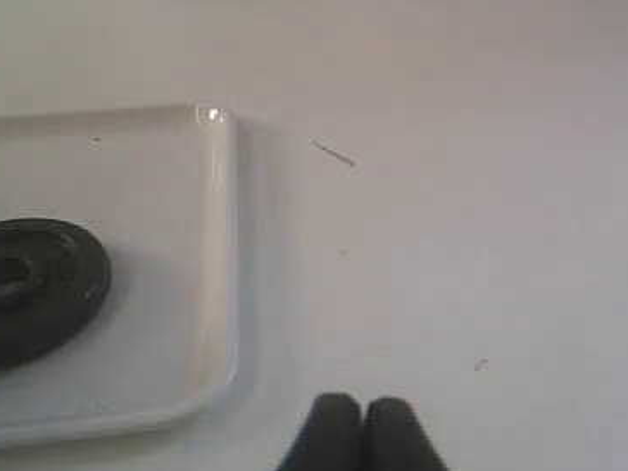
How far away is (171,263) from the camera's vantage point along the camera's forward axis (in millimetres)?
435

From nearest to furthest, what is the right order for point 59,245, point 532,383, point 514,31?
1. point 532,383
2. point 59,245
3. point 514,31

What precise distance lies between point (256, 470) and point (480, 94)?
32.1 centimetres

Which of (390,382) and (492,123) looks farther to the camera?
(492,123)

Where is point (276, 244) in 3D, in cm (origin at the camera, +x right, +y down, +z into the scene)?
(-1.9, 0.4, 44.4)

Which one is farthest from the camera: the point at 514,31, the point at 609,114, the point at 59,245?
the point at 514,31

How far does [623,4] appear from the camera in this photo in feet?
2.171

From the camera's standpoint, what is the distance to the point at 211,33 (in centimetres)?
66.5

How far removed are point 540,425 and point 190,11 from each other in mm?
489

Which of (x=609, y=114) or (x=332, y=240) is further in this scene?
(x=609, y=114)

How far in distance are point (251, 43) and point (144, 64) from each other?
8.1 centimetres

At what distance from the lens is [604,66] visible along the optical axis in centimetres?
57.9

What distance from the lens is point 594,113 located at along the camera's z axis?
0.530 m

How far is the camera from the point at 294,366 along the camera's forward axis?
372 mm

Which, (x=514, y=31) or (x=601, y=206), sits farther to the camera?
(x=514, y=31)

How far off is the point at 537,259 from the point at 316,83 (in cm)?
23.3

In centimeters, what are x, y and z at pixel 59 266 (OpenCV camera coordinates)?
(-12.0, 1.4, 41.1)

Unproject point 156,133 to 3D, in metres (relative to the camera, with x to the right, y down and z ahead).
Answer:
(-0.099, -0.064, 0.542)

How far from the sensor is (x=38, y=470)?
1.115 ft

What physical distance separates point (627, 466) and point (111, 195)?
0.307 metres

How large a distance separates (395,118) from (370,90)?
0.042 m

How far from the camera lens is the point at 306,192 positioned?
480mm

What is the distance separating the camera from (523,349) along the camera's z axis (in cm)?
36.9
